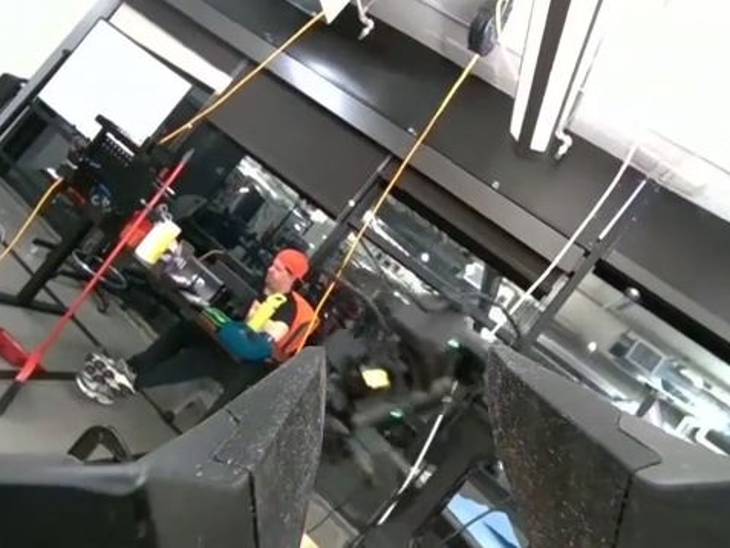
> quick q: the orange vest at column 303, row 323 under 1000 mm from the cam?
no
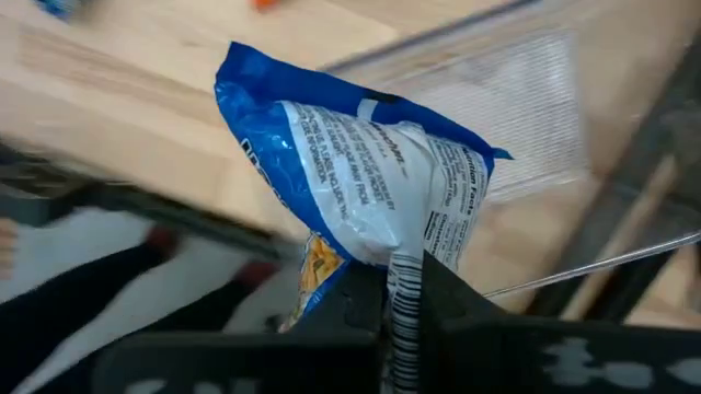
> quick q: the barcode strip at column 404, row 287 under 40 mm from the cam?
no
